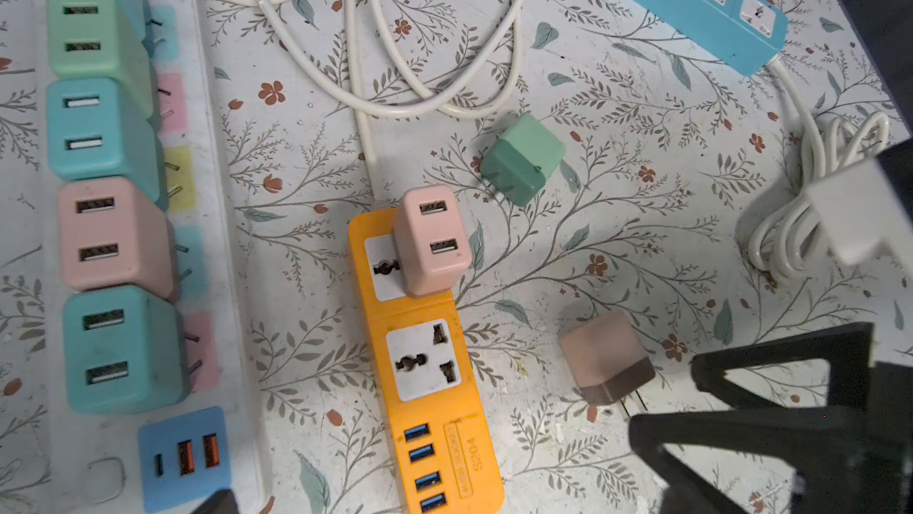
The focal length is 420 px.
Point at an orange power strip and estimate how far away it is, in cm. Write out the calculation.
Location: (449, 476)
Edge pixels: (377, 382), (469, 359)
Span in the image = √((469 − 377)² + (382 − 359)²) = 95 px
True span ≈ 4.9 cm
Distance = focal length × true span ÷ span in the image = 420 × 4.9 ÷ 95 = 21.7 cm
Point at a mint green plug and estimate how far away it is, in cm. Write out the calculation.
Location: (520, 162)
Edge pixels: (497, 189), (549, 131)
Span in the image = √((549 − 497)² + (189 − 131)²) = 78 px
True span ≈ 5.1 cm
Distance = focal length × true span ÷ span in the image = 420 × 5.1 ÷ 78 = 27.5 cm
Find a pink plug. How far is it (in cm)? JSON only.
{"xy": [429, 227], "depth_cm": 19.1}
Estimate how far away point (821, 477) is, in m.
0.114
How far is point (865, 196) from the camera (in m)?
0.129
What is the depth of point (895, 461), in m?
0.111
